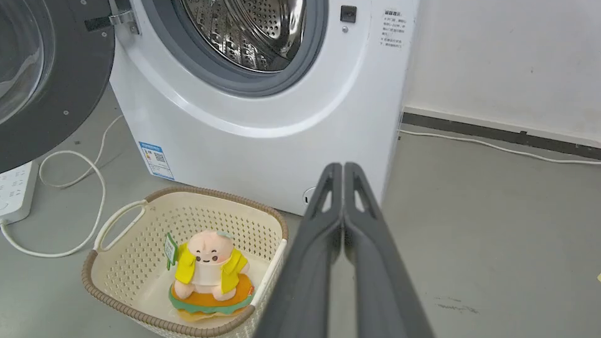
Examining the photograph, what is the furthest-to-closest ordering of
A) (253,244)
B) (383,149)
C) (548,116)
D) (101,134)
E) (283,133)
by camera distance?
(101,134)
(548,116)
(253,244)
(283,133)
(383,149)

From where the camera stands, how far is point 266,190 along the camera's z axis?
70.8 centimetres

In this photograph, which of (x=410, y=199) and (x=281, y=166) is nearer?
(x=281, y=166)

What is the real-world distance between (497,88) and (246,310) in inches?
35.97

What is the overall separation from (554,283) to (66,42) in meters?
1.021

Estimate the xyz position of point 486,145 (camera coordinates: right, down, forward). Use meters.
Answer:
(0.619, -0.079, 0.948)

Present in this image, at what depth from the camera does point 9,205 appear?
801mm

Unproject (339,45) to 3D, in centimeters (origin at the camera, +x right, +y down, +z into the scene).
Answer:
(5.8, -18.9, 45.1)

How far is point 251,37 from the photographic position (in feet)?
2.795

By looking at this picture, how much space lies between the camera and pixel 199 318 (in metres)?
0.551

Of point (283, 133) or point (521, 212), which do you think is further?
point (521, 212)

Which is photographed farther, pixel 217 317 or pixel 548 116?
pixel 548 116

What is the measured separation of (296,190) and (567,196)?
75.7 centimetres

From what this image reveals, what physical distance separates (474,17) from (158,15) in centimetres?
77.9

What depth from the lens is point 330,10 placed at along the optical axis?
1.395 feet

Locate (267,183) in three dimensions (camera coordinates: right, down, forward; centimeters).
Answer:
(-7.2, 3.0, 69.3)

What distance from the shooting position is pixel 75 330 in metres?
0.590

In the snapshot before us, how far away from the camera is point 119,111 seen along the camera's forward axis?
1.185 m

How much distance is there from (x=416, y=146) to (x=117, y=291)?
0.853 m

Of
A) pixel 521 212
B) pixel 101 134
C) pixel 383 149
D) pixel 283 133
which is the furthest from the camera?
pixel 101 134

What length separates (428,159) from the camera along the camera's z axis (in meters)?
0.915

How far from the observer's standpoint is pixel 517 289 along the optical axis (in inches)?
23.18

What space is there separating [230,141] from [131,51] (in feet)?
0.828
